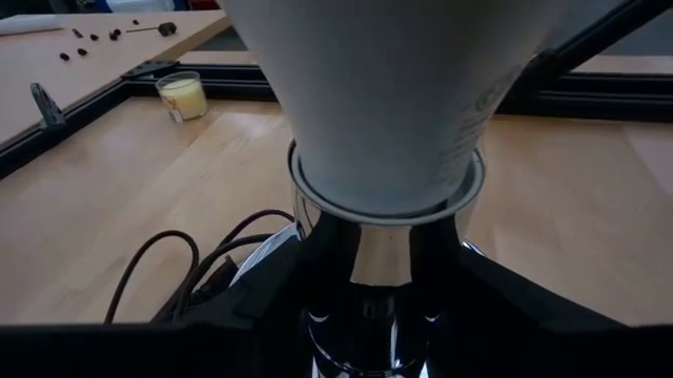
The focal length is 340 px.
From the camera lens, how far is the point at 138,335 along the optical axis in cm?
3.5

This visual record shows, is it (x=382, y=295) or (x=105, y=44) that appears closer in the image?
(x=382, y=295)

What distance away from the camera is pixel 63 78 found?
55.3 centimetres

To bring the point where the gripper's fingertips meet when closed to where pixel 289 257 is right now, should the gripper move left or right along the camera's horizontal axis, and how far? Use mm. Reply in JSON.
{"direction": "left", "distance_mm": 23}

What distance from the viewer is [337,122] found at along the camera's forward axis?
0.056m

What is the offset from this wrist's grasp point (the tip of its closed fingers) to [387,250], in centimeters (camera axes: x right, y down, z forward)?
(0.0, -0.7, -3.8)

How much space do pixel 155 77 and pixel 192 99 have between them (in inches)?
5.50

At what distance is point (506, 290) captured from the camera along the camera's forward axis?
0.069m

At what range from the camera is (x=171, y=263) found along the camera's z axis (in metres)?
0.246

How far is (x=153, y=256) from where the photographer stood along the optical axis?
9.95 inches

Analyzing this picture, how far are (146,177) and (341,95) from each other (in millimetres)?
333

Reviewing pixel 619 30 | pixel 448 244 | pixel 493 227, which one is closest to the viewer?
pixel 448 244

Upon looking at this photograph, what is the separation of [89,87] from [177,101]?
22.8 cm

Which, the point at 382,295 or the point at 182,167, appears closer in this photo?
the point at 382,295

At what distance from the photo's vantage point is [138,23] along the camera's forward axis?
0.791 metres

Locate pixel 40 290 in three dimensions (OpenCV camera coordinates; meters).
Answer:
(-0.211, 0.069, 0.238)

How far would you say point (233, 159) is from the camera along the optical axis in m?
0.340

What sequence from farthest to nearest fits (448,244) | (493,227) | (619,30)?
(619,30)
(493,227)
(448,244)

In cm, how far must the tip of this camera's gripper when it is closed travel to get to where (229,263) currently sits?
15.3

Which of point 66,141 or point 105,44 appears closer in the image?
point 66,141

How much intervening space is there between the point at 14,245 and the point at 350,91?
1.159 feet

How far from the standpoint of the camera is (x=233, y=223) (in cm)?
27.2

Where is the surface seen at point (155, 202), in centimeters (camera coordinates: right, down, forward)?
(-16.3, 0.9, 30.0)

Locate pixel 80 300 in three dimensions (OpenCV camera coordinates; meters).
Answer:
(-0.176, 0.074, 0.229)

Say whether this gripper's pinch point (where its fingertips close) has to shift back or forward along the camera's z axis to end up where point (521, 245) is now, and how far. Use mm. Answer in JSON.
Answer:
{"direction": "forward", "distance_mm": 123}

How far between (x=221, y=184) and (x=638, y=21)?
1.277 feet

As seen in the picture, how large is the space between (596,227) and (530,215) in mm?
43
